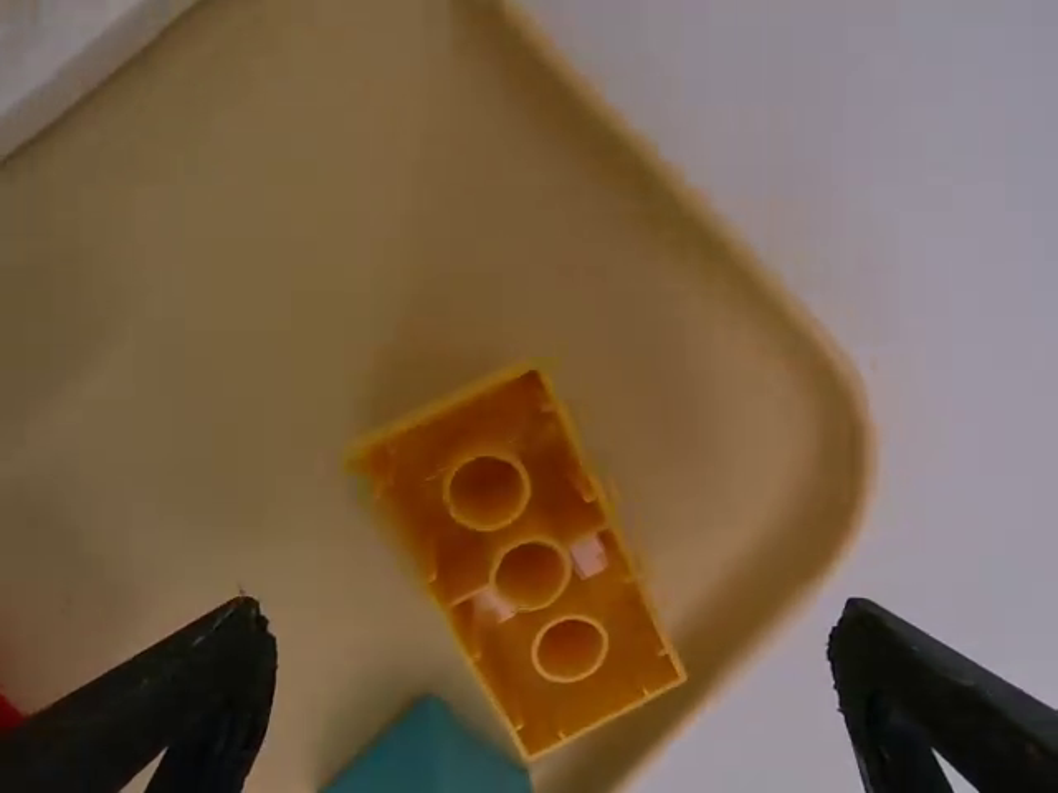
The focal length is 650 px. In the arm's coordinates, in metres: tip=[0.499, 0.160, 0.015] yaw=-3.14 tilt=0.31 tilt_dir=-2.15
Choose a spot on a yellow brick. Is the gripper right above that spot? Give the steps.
Yellow brick: pixel (533, 575)
Spot straight below the gripper: (535, 602)
Gap right in the image ≈ 0.000 m
Gap up in the image ≈ 0.004 m
Image right, in the arm's axes = (cos(yaw), sin(yaw)) = (cos(-3.14), sin(-3.14)) = (-1.000, -0.002)
Image up, in the arm's axes = (-sin(yaw), cos(yaw)) = (0.002, -1.000)
Move = gap right × image right + gap up × image up = 0.000 × (-1.000, -0.002) + 0.004 × (0.002, -1.000) = (0.000, -0.004) m
New position = tip + move = (0.499, 0.160) + (0.000, -0.004) = (0.499, 0.156) m
Length of the move = √(0.000² + (-0.004)²) = 0.004 m
Lined up (within 0.02 m)? 0.004 < 0.02, so yes
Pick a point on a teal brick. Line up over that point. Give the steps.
Teal brick: pixel (427, 760)
Spot straight below the gripper: (535, 602)
Gap right in the image ≈ -0.019 m
Gap up in the image ≈ -0.038 m
Image right, in the arm's axes = (cos(yaw), sin(yaw)) = (cos(-3.14), sin(-3.14)) = (-1.000, -0.002)
Image up, in the arm's axes = (-sin(yaw), cos(yaw)) = (0.002, -1.000)
Move = gap right × image right + gap up × image up = -0.019 × (-1.000, -0.002) + (-0.038) × (0.002, -1.000) = (0.019, 0.038) m
New position = tip + move = (0.499, 0.160) + (0.019, 0.038) = (0.518, 0.198) m
Length of the move = √(0.019² + 0.038²) = 0.042 m
Already lined up (within 0.02 m)? 0.042 ≥ 0.02, so no
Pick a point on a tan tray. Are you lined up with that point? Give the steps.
Tan tray: pixel (802, 322)
Spot straight below the gripper: (535, 602)
Gap right in the image ≈ 0.054 m
Gap up in the image ≈ 0.043 m
Image right, in the arm's axes = (cos(yaw), sin(yaw)) = (cos(-3.14), sin(-3.14)) = (-1.000, -0.002)
Image up, in the arm's axes = (-sin(yaw), cos(yaw)) = (0.002, -1.000)
Move = gap right × image right + gap up × image up = 0.054 × (-1.000, -0.002) + 0.043 × (0.002, -1.000) = (-0.054, -0.043) m
New position = tip + move = (0.499, 0.160) + (-0.054, -0.043) = (0.445, 0.117) m
Length of the move = √((-0.054)² + (-0.043)²) = 0.069 m
Lined up (within 0.02 m)? 0.069 ≥ 0.02, so no
